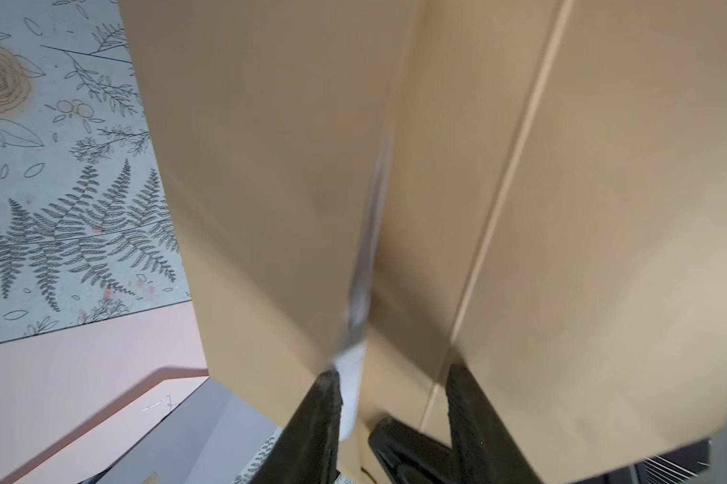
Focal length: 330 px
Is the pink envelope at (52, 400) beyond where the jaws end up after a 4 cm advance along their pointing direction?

Yes.

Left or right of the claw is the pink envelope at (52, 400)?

Left.

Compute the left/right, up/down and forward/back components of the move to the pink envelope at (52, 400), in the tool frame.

24.3 cm to the left, then 13.8 cm down, then 8.5 cm forward.

